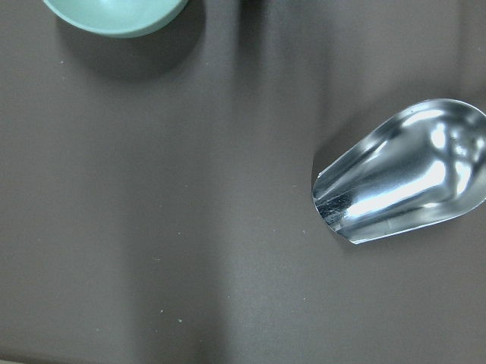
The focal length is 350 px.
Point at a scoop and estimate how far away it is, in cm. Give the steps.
Position in the image: (414, 174)
Endpoints: (388, 119), (418, 227)
Apparent span = sqrt((418 - 388)^2 + (227 - 119)^2) = 112 px
Real span: about 9.6 cm
Distance = focal length * real span / apparent span = 350 * 9.6 / 112 = 30.0 cm
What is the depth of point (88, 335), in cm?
33.1
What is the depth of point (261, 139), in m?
0.317
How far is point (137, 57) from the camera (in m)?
0.314
